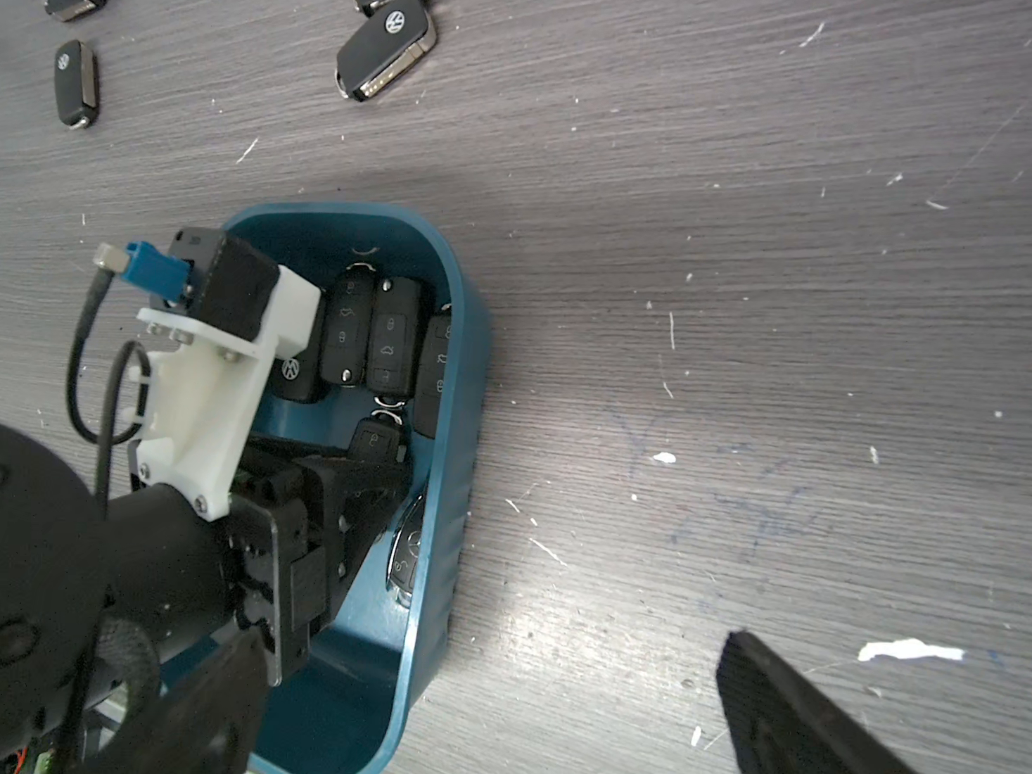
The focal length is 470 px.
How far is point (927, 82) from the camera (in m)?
0.195
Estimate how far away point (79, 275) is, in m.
0.415
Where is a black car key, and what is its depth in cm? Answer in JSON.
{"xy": [350, 295], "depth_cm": 26.8}
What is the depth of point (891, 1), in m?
0.201
